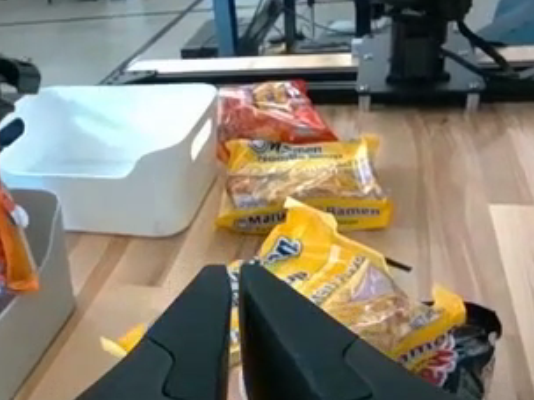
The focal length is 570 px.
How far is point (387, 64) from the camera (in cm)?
66.1
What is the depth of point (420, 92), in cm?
59.4
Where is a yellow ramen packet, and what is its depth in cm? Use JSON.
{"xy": [320, 174], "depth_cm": 44.0}
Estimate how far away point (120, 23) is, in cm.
465.7
